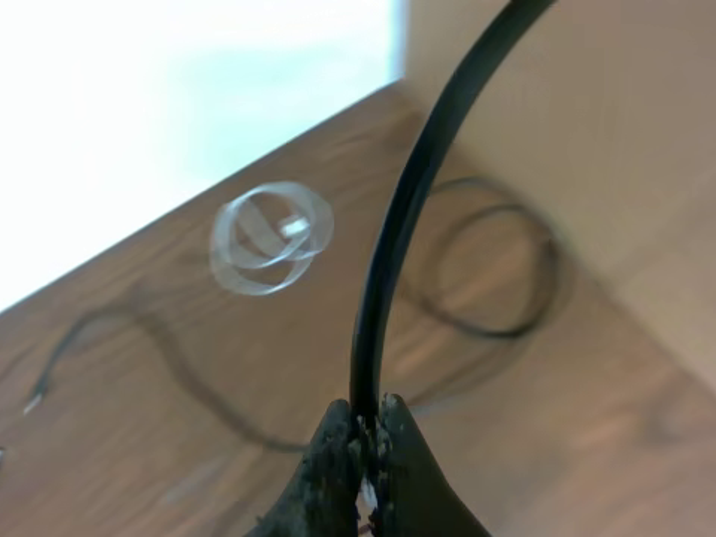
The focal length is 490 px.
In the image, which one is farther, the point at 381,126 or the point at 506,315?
the point at 381,126

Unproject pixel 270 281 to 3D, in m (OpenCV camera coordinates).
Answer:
(-0.108, 0.016, 0.602)

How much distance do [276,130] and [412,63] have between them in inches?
8.28

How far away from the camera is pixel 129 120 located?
1.660ft

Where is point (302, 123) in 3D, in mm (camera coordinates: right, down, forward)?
(-79, -206, 683)

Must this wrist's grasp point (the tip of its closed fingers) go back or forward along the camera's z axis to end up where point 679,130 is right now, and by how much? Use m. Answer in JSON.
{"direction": "forward", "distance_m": 0.301}

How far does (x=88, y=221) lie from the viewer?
1.876 ft

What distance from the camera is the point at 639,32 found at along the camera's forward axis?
1.231ft

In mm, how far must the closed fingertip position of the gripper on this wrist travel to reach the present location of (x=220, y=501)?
477

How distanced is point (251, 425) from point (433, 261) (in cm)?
28.9

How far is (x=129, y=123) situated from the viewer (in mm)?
508

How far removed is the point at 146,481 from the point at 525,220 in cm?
54.1

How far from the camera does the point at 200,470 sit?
0.512m

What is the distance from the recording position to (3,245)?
1.713 ft

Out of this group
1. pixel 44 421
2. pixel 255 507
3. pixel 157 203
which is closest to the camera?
pixel 255 507

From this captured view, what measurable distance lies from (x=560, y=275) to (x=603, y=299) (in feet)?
0.185

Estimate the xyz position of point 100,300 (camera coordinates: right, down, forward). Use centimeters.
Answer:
(-31.9, 4.0, 59.5)

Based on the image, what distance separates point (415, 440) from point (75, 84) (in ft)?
1.635

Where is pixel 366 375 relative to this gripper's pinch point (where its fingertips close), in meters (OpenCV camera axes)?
(0.003, -0.013, 0.003)

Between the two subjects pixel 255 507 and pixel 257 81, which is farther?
pixel 257 81

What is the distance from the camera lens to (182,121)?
55.2 centimetres

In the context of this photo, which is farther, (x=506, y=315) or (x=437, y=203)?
(x=437, y=203)

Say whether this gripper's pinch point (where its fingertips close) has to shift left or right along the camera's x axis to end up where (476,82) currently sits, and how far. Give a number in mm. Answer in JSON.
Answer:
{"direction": "right", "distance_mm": 21}

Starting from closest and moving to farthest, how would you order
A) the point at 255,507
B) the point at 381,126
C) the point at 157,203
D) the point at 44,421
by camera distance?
the point at 255,507 → the point at 44,421 → the point at 157,203 → the point at 381,126

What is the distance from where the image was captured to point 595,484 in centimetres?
50.1

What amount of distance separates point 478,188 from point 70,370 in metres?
0.554

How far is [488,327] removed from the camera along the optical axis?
0.572m
